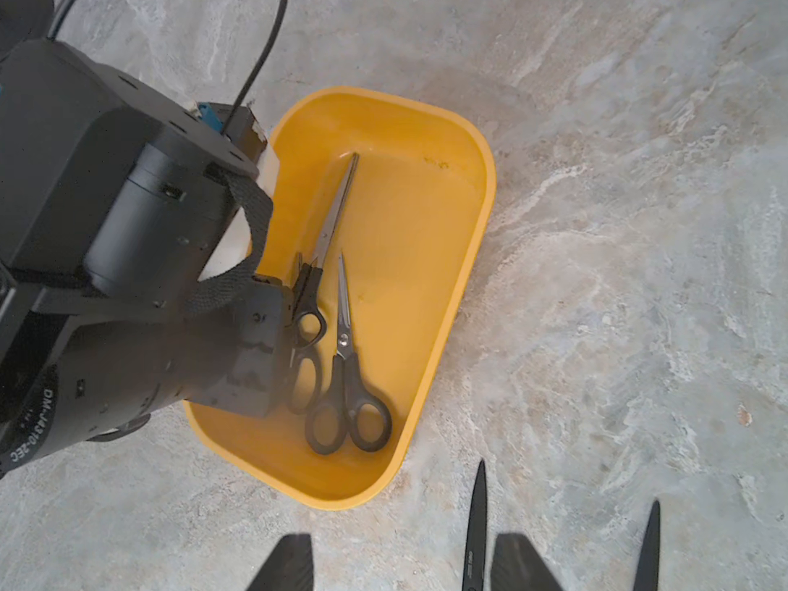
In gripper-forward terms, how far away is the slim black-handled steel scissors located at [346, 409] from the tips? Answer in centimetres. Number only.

23

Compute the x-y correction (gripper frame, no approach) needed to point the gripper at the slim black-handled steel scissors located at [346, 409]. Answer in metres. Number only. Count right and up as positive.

-0.04, -0.16

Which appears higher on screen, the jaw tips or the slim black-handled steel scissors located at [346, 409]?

the slim black-handled steel scissors located at [346, 409]

